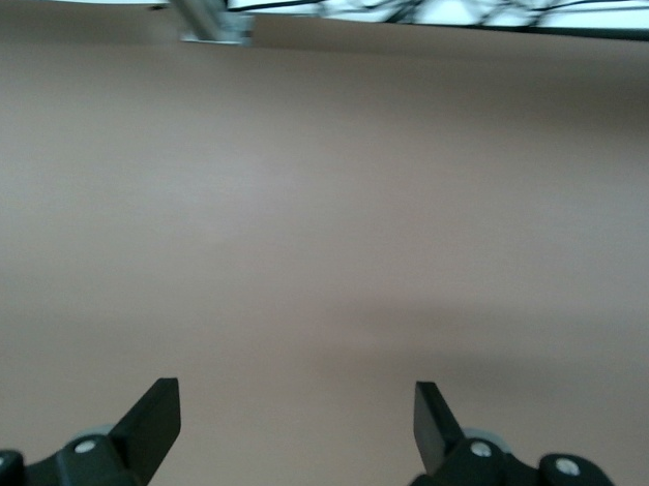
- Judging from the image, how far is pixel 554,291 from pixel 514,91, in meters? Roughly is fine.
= 0.25
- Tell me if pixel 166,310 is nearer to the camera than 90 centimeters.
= Yes.
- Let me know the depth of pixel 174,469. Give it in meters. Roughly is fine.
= 0.53
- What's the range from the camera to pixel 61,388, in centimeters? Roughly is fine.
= 54
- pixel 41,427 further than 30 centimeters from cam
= Yes.
